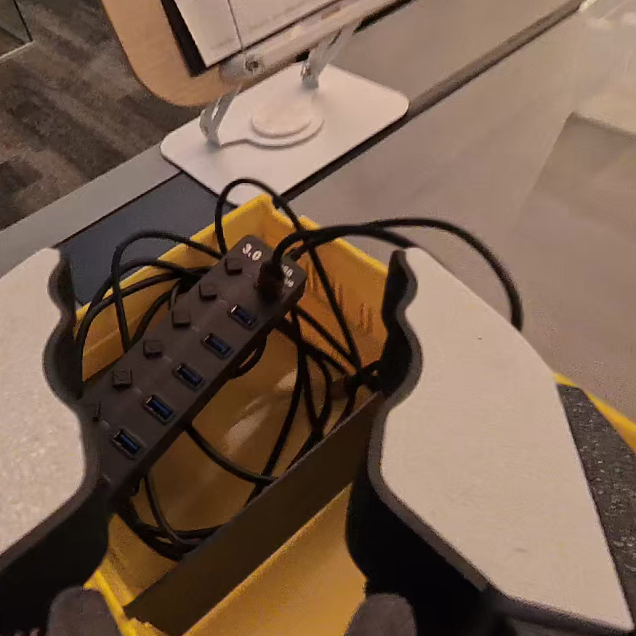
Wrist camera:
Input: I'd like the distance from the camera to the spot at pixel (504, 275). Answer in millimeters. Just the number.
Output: 325
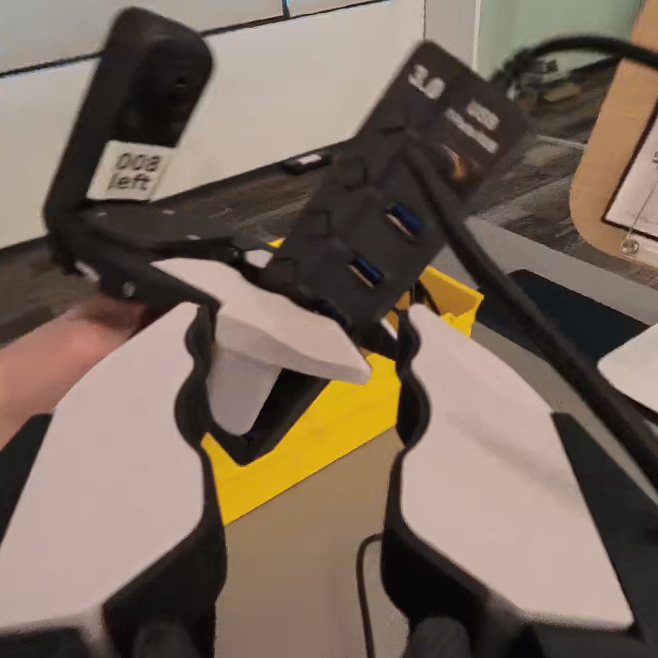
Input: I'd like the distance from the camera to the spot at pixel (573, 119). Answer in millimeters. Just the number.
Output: 3448
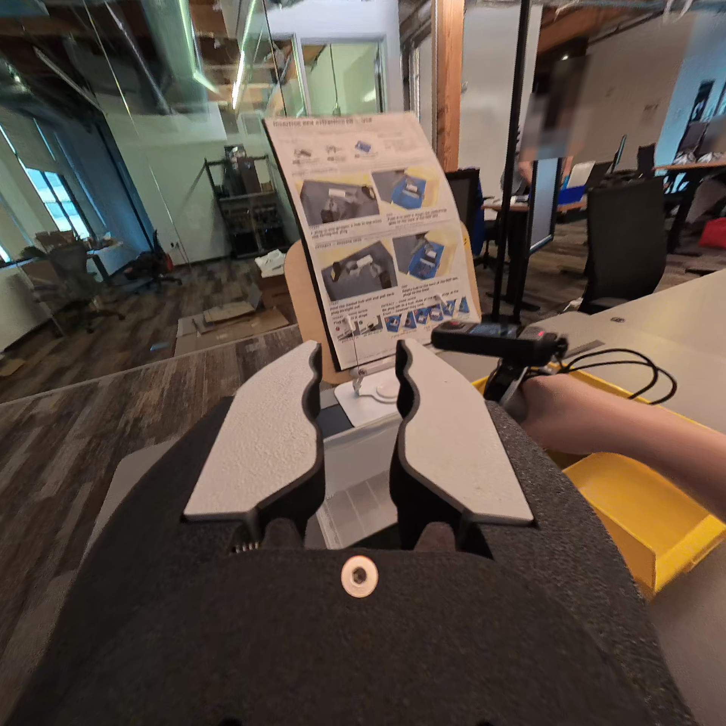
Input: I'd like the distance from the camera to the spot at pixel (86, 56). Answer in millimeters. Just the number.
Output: 4221
